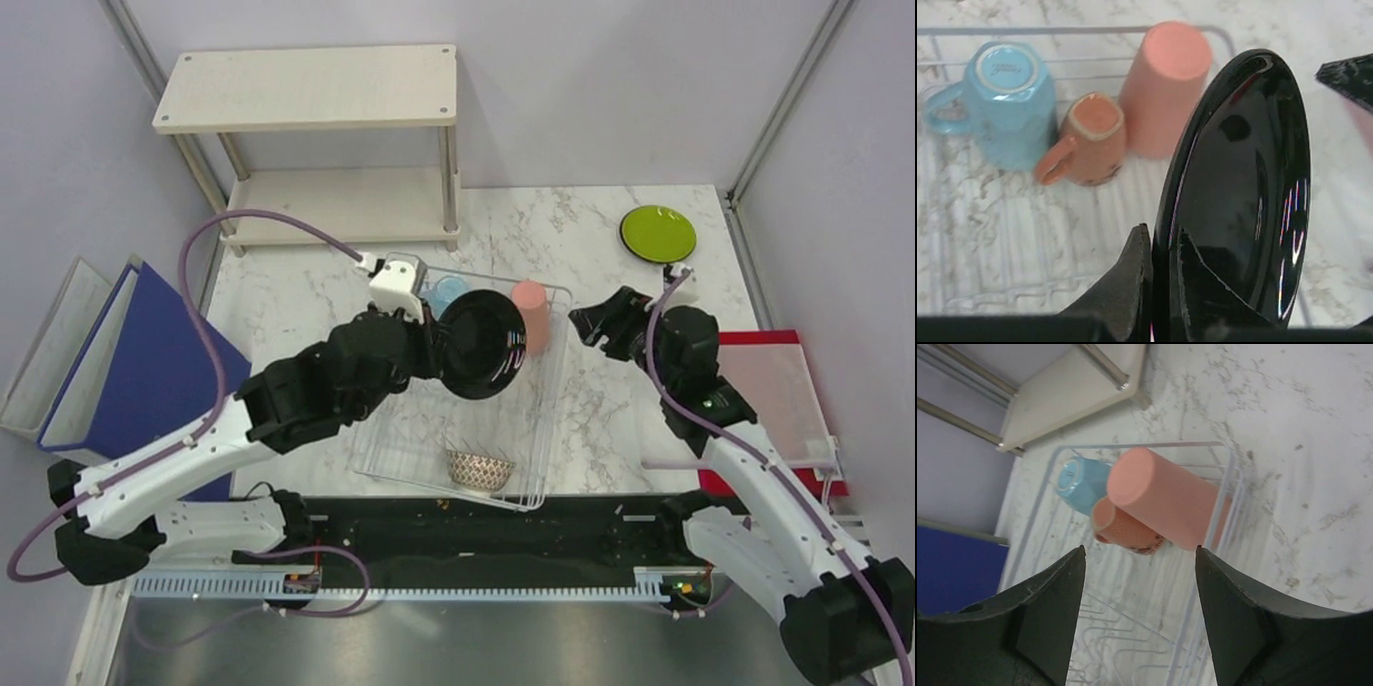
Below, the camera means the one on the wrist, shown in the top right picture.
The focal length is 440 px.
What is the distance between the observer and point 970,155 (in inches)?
17.89

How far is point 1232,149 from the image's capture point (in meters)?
0.192

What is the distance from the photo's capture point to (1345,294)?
487mm

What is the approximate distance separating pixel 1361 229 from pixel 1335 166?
3.32 inches

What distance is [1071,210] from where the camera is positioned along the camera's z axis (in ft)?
1.496

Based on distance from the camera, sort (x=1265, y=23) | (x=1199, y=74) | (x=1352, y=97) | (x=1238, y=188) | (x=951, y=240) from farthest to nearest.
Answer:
1. (x=1265, y=23)
2. (x=951, y=240)
3. (x=1199, y=74)
4. (x=1352, y=97)
5. (x=1238, y=188)

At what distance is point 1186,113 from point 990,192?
0.211m

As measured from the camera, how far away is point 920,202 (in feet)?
1.407

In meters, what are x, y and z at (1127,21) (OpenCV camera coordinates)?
(-0.021, -0.188, 0.559)

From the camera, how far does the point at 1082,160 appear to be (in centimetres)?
40.4

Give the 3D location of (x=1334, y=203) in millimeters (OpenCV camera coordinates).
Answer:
(234, 41, 527)

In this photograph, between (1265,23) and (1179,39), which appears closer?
(1179,39)

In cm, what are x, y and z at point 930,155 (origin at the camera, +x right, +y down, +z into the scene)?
(-21.3, -1.6, 44.7)

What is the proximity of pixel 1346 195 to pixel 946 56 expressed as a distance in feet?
1.626

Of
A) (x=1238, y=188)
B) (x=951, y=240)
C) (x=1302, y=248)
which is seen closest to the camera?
(x=1238, y=188)

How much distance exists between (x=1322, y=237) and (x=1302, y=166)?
320 millimetres

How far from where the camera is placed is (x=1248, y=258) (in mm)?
208

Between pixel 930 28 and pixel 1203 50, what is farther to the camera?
pixel 930 28

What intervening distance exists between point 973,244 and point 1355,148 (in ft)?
1.557

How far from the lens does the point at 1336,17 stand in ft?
2.121

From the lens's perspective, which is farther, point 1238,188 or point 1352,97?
point 1352,97

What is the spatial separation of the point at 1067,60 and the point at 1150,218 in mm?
209

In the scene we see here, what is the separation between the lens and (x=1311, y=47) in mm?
613
